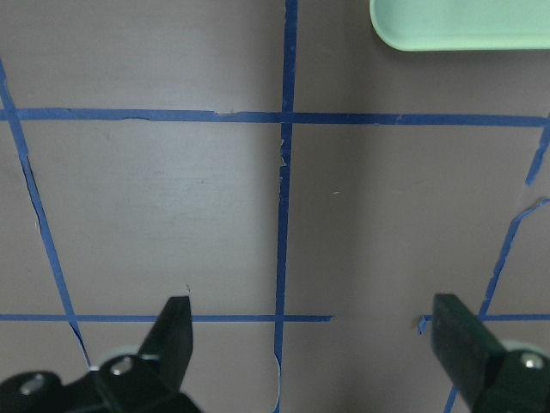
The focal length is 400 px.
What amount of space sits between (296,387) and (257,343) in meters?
0.095

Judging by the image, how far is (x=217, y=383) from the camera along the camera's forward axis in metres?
0.519

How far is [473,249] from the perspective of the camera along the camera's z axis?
42.8 cm

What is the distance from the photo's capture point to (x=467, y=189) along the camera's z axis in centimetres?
39.4

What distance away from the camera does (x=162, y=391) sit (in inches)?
3.26

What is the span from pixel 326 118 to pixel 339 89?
0.088 feet

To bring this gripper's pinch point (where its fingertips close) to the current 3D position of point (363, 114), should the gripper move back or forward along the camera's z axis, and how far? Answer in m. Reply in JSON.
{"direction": "forward", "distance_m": 0.197}

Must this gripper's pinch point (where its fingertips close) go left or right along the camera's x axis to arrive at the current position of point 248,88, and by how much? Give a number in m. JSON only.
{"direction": "left", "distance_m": 0.040}

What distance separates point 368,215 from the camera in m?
0.406

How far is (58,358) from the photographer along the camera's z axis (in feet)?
1.607

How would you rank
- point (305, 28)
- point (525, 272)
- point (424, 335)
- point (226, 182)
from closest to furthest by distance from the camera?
point (305, 28)
point (226, 182)
point (525, 272)
point (424, 335)

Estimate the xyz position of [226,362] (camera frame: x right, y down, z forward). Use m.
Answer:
(-0.069, 0.196, 0.501)

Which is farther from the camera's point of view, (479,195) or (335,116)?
(479,195)

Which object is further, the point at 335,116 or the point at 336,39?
the point at 335,116

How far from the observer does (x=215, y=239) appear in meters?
0.413

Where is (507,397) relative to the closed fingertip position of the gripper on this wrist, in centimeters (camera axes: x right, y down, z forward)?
(3.3, 0.0, -8.0)

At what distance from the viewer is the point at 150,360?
10.8cm

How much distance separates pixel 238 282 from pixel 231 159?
0.474ft

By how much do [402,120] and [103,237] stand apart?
12.31 inches

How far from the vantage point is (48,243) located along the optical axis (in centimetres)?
41.0

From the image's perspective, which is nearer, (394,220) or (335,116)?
(335,116)

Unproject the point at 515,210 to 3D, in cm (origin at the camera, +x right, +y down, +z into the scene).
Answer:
(23.7, 0.5, 40.7)

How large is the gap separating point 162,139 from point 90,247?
14.5 cm

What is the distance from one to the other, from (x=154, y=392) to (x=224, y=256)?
13.43 inches

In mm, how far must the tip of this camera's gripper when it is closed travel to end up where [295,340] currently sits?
349

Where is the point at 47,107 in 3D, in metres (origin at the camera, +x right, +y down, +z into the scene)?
(-0.202, -0.084, 0.345)

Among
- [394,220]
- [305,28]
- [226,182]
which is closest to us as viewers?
[305,28]
